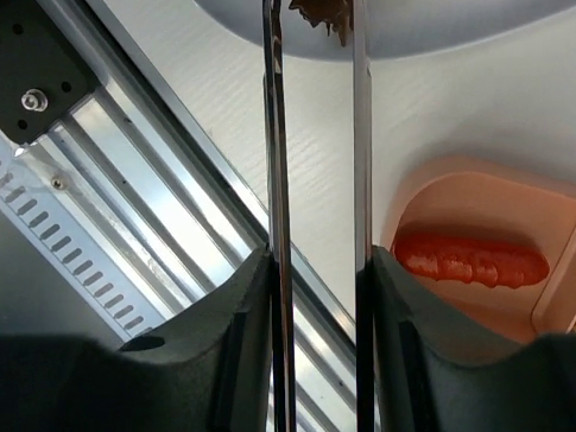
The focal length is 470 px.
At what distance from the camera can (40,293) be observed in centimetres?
35.3

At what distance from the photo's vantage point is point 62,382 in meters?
0.034

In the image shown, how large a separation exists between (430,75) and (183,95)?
0.485ft

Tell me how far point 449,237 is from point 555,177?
7.6 cm

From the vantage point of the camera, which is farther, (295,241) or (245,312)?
(295,241)

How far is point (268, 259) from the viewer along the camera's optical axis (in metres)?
0.129

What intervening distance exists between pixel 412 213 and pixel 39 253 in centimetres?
25.9

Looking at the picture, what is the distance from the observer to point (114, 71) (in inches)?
11.28

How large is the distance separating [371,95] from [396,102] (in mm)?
16

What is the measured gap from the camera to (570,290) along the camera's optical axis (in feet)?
0.900

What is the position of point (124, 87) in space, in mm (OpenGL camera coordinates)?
(-100, 79, -289)

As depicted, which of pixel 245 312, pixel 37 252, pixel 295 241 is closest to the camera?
pixel 245 312

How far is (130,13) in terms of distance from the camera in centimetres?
27.0

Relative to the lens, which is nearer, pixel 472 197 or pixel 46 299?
pixel 472 197

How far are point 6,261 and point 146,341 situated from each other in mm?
322

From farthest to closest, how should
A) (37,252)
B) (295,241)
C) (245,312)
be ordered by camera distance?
(37,252), (295,241), (245,312)

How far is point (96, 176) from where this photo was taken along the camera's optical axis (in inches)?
12.32

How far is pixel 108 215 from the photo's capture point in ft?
1.056

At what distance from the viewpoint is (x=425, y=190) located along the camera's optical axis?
0.918 feet

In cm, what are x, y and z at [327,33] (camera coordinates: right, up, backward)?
(2.0, 9.3, -23.3)

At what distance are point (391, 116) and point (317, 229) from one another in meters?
0.087

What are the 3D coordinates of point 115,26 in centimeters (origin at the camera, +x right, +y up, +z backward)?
(-10.2, 11.2, -27.8)

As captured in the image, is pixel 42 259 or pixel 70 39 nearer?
pixel 70 39
